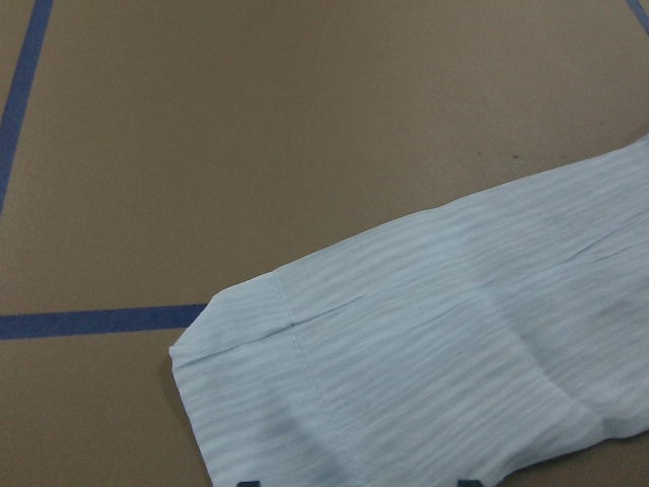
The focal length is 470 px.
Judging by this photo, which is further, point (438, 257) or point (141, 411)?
point (438, 257)

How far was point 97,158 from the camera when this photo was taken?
0.224 metres

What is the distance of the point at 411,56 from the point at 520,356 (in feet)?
0.614

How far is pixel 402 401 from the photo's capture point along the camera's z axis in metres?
0.184

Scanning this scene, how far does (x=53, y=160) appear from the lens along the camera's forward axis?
8.68 inches

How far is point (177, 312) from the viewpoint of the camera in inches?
7.60

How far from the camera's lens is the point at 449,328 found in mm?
202

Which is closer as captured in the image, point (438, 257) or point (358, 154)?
point (438, 257)

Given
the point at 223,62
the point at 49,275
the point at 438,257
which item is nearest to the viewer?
the point at 49,275

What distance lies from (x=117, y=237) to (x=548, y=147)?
0.229m

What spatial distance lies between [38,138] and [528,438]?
254 millimetres

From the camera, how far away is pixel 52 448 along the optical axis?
0.537 ft

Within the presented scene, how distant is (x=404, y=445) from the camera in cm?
17.6

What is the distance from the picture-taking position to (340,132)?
0.822 feet

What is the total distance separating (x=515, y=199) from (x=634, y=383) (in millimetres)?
98

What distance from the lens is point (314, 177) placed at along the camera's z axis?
23.4 cm

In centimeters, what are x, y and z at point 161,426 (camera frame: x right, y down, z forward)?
(-5.9, 6.6, 17.2)

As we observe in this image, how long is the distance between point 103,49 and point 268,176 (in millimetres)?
122

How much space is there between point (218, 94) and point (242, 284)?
0.113 meters

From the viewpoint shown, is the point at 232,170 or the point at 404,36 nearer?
the point at 232,170

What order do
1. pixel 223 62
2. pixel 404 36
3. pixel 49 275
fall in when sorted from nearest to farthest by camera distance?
pixel 49 275, pixel 223 62, pixel 404 36

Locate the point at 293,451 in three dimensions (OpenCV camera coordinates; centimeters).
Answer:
(-1.1, 7.4, 17.0)

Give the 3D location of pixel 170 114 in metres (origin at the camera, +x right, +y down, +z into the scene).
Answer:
(-0.079, -0.068, 0.243)
